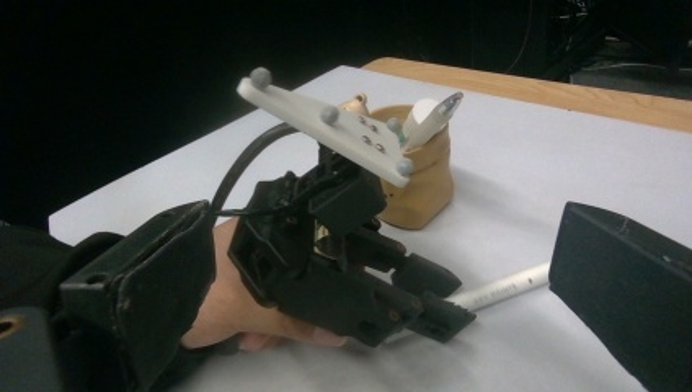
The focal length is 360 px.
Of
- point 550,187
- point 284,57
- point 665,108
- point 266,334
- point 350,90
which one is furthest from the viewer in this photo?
point 284,57

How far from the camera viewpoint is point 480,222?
279 mm

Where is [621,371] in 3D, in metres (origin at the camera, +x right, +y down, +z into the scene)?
(0.140, 0.090, 0.180)

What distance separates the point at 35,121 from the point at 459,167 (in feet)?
2.980

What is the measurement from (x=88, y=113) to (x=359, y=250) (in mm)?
880

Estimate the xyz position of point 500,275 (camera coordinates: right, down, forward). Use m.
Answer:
(0.104, 0.054, 0.239)

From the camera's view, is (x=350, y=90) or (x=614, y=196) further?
(x=350, y=90)

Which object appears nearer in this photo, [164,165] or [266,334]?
[266,334]

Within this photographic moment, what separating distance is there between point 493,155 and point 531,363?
201 millimetres

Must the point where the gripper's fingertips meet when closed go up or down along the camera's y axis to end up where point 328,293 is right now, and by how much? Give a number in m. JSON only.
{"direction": "down", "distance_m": 0.037}

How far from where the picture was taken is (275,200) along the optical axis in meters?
0.162

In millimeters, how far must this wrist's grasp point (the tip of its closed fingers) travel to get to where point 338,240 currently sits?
56

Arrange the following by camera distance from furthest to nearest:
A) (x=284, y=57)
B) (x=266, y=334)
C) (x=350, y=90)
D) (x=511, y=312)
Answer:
(x=284, y=57), (x=350, y=90), (x=511, y=312), (x=266, y=334)

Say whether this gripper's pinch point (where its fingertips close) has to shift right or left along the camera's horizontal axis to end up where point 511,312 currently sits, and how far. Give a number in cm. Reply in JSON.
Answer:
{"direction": "right", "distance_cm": 9.3}

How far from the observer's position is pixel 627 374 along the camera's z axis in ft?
0.584

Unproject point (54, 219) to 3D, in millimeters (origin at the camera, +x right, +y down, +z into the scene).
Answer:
(-365, 30, 442)

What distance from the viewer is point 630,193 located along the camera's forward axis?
266 millimetres

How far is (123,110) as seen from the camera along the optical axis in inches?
33.26

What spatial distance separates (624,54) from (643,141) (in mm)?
1841

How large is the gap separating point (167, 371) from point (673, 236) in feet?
1.145

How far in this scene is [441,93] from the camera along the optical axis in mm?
467

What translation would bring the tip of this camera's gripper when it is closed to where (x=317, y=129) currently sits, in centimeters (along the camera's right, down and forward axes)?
(-1.9, -3.0, 1.6)

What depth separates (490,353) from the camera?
7.92 inches

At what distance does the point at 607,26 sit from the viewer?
1693 mm

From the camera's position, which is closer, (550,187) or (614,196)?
(614,196)

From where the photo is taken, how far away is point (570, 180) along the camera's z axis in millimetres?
291

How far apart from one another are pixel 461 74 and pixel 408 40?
41.75 inches
